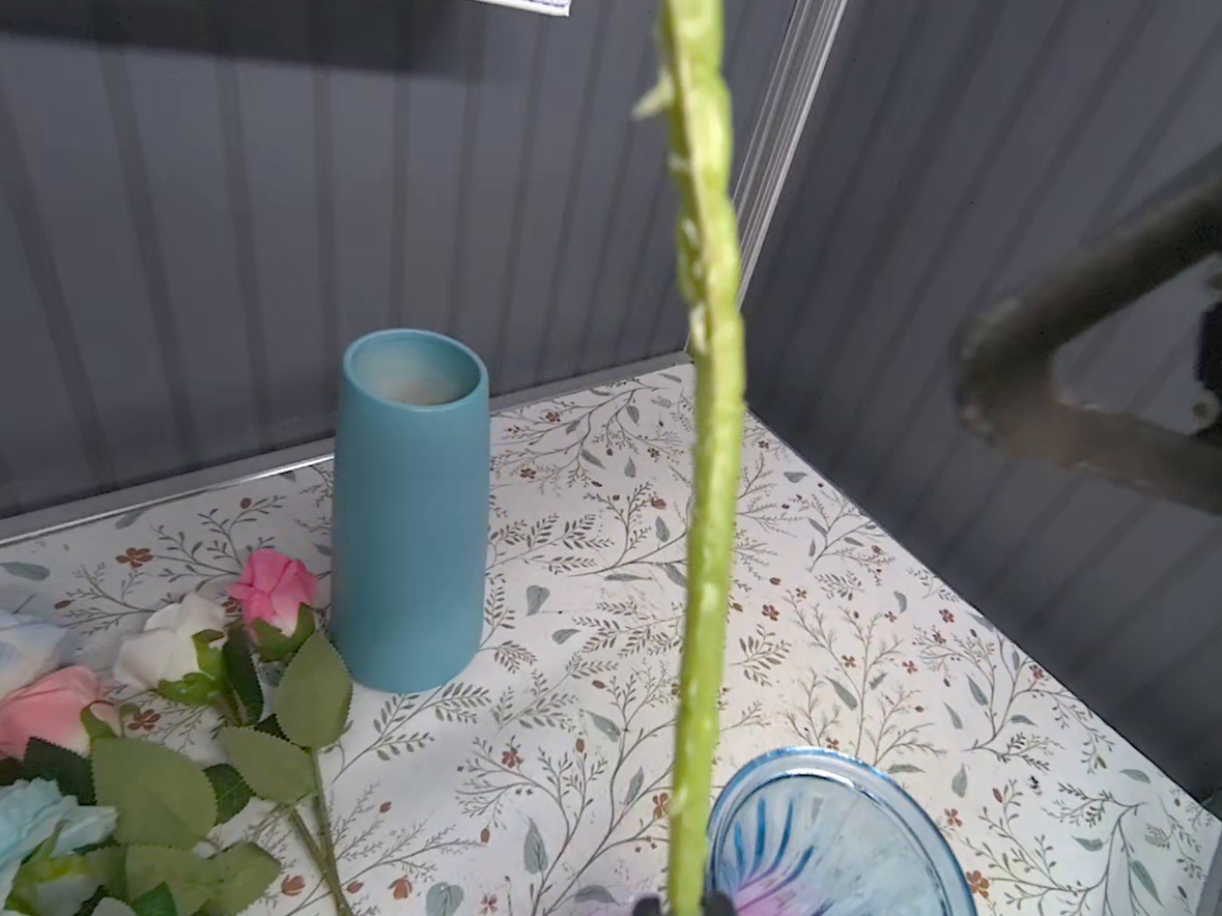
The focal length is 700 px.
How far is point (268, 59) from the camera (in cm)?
43.6
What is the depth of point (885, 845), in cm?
26.4
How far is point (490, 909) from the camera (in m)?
0.400
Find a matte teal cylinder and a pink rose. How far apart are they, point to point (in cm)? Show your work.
Matte teal cylinder: pixel (411, 456), depth ~ 35.3 cm
Pink rose: pixel (38, 711), depth ~ 36.3 cm
Offset across the image ~ 23.4 cm
Depth offset = 36.3 - 35.3 = 1.0 cm
Distance = sqrt(offset across the image**2 + depth offset**2) = sqrt(23.4**2 + 1.0**2) = 23.4 cm
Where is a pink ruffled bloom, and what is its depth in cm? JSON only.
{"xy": [280, 585], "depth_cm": 44.3}
